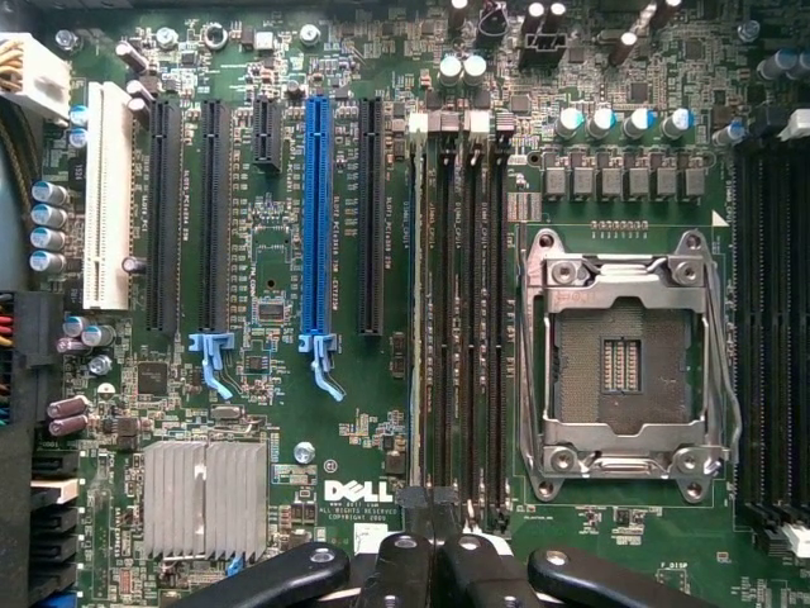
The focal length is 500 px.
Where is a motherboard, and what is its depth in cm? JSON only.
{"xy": [363, 252], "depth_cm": 19.0}
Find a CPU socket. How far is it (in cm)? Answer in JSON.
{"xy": [628, 398], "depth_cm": 18.8}
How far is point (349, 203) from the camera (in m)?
0.197
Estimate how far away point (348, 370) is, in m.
0.195
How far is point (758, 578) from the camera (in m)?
0.188
